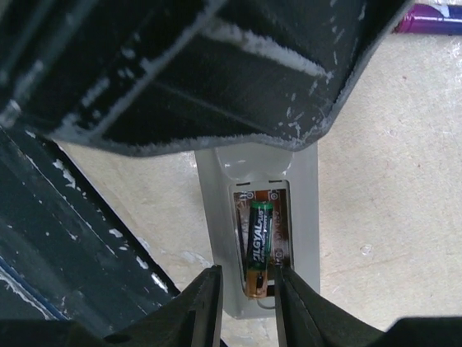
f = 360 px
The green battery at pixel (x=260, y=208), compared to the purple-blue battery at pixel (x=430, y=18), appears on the left side in the image.
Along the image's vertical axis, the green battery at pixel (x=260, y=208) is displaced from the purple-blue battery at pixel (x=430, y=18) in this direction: down.
